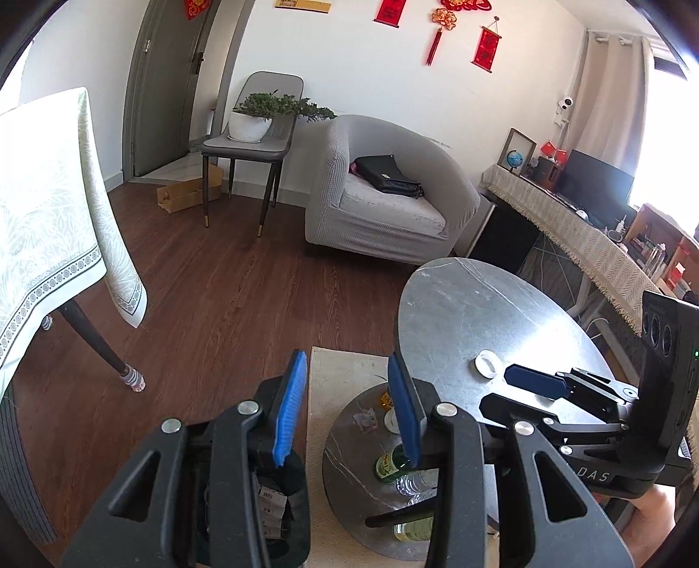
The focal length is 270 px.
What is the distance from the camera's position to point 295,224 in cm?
146.5

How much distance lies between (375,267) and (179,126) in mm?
2222

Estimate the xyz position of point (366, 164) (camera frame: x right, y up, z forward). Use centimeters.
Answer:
(9.7, 62.7, 124.9)

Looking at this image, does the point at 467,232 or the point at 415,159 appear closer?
the point at 415,159

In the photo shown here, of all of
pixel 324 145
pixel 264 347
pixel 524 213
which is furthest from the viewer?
pixel 524 213

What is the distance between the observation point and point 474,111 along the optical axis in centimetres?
125.4

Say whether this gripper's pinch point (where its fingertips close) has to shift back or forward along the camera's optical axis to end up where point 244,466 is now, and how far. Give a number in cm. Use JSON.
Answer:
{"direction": "back", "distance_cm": 8.0}

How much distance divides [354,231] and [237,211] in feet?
2.522

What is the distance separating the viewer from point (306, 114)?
112.6 centimetres

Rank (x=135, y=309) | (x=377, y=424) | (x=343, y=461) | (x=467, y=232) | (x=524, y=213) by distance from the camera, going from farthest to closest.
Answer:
(x=467, y=232)
(x=524, y=213)
(x=377, y=424)
(x=343, y=461)
(x=135, y=309)

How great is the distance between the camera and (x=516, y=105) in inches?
46.33

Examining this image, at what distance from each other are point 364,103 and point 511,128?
99.2 centimetres

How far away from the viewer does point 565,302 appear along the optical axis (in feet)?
3.978

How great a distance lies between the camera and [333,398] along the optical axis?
28.84 inches

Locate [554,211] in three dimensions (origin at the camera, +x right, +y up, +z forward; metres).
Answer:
(0.994, 0.376, 0.965)

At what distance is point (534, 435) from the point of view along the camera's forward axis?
6.1 cm

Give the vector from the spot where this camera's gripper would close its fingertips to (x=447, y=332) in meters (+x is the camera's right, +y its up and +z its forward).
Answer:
(0.110, -0.012, 0.146)

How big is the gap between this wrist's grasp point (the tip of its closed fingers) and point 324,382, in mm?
686

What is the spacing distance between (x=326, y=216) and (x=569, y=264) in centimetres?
146.8

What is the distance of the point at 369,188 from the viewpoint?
1.114m

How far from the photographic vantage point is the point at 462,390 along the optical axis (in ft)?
0.716

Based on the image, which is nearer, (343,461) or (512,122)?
(343,461)

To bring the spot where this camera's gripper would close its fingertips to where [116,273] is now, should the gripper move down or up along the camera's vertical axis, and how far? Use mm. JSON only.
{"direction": "up", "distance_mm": 61}

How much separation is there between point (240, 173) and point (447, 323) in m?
1.632

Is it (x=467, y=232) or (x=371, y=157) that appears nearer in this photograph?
(x=371, y=157)

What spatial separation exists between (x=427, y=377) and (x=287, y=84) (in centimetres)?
155.2

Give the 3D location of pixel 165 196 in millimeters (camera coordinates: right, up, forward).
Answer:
(-1092, 561, 1276)
